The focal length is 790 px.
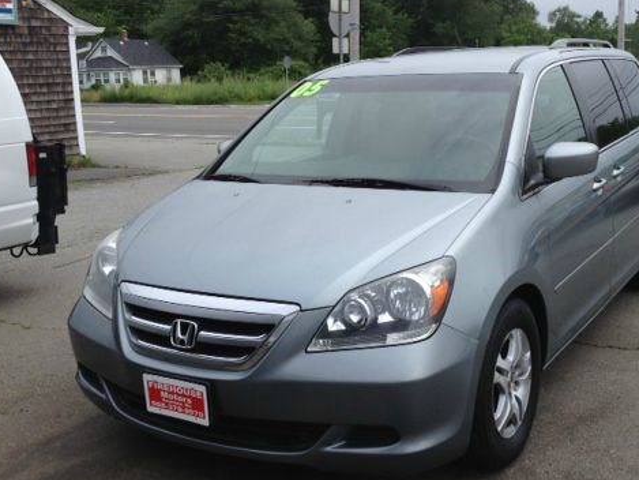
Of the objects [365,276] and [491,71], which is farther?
[491,71]

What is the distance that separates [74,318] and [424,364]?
1.52 m

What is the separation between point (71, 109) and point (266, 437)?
13.2 metres

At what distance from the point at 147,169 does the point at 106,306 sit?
35.5 feet

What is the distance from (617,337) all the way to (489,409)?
208cm

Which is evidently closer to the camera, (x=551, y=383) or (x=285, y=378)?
(x=285, y=378)

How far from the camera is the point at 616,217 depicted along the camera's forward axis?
4.37 metres

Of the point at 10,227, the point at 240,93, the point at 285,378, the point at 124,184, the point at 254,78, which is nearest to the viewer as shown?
the point at 285,378

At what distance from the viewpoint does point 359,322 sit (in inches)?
105

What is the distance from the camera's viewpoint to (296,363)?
264cm

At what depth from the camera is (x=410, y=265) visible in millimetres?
2781

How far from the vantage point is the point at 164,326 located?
9.43 feet

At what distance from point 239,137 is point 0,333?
208 centimetres

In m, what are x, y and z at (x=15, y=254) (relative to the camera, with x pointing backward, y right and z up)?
(-6.50, -2.44, -0.11)

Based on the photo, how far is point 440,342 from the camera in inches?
105

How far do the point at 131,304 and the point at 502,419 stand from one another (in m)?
1.49

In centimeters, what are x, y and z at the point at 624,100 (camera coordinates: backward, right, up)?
(-505, 199, 91)

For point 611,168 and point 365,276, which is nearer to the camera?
point 365,276

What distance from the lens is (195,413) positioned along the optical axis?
9.24 feet

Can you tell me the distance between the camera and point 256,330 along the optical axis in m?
2.72

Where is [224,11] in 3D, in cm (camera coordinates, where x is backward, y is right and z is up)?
(-7225, -876, 2097)

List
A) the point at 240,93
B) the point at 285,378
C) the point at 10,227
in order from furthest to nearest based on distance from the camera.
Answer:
the point at 240,93
the point at 10,227
the point at 285,378

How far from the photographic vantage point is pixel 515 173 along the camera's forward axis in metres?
3.36
